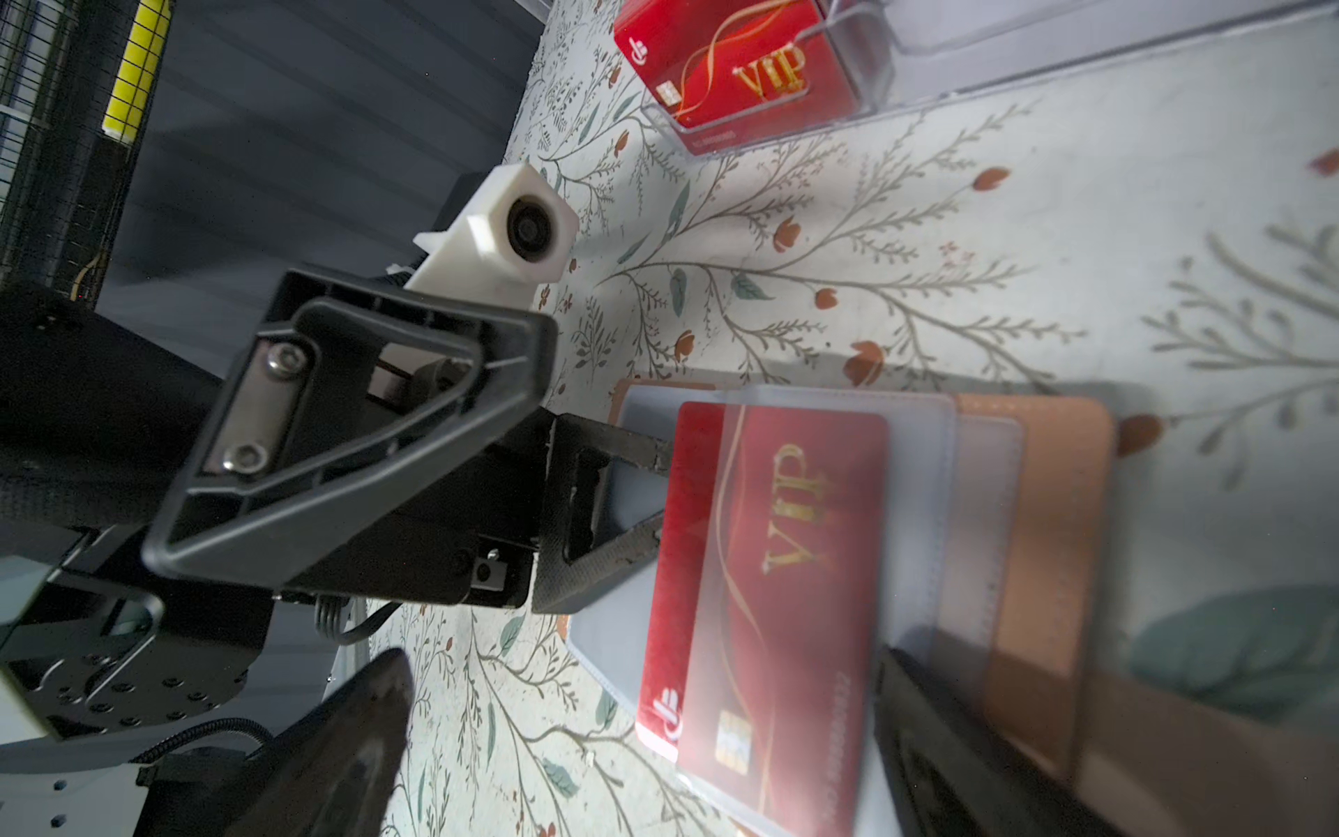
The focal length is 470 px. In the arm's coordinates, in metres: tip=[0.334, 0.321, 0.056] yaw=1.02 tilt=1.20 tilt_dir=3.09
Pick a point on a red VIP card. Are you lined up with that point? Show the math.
Red VIP card: at (782, 580)
Where the gripper would land if lowered vertically: (738, 675)
Offset right in the image ≈ 0.016 m
Offset up in the image ≈ 0.018 m
Image right, in the arm's axes = (cos(yaw), sin(yaw)) = (cos(1.02), sin(1.02)) = (0.523, 0.852)
Image up, in the arm's axes = (-sin(yaw), cos(yaw)) = (-0.852, 0.523)
Move = offset right × image right + offset up × image up = 0.016 × (0.523, 0.852) + 0.018 × (-0.852, 0.523) = (-0.007, 0.023) m
Target = tip + move = (0.334, 0.321) + (-0.007, 0.023) = (0.327, 0.344) m
Distance to move = √((-0.007)² + 0.023²) = 0.024 m
Lined up (within 0.02 m)? 0.024 ≥ 0.02, so no
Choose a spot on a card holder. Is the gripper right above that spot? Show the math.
Card holder: at (1051, 521)
Where the gripper would land if lowered vertically: (738, 675)
Offset right in the image ≈ 0.067 m
Offset up in the image ≈ 0.021 m
Image right, in the arm's axes = (cos(yaw), sin(yaw)) = (cos(1.02), sin(1.02)) = (0.523, 0.852)
Image up, in the arm's axes = (-sin(yaw), cos(yaw)) = (-0.852, 0.523)
Move = offset right × image right + offset up × image up = 0.067 × (0.523, 0.852) + 0.021 × (-0.852, 0.523) = (0.017, 0.068) m
Target = tip + move = (0.334, 0.321) + (0.017, 0.068) = (0.351, 0.389) m
Distance to move = √(0.017² + 0.068²) = 0.070 m
Lined up (within 0.02 m)? 0.070 ≥ 0.02, so no
